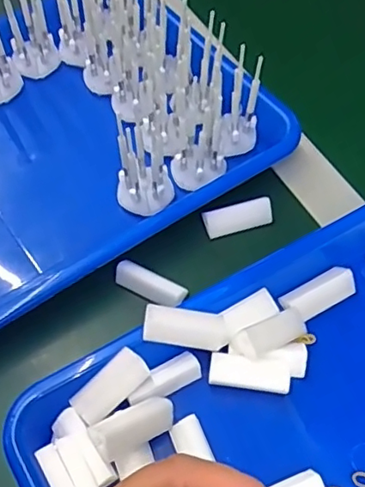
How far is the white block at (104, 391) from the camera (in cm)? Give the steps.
Edge pixels: (80, 419), (142, 358)
True size: about 4.8 cm
Apparent size = sqrt((142 - 80)^2 + (419 - 358)^2) = 87 px
Focal length: about 560 px
Distance = focal length * true size / apparent size = 560 * 4.8 / 87 = 30.9 cm
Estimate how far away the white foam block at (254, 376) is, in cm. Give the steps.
Edge pixels: (209, 367), (291, 379)
True size: about 4.7 cm
Apparent size = sqrt((291 - 209)^2 + (379 - 367)^2) = 83 px
Distance = focal length * true size / apparent size = 560 * 4.7 / 83 = 31.7 cm
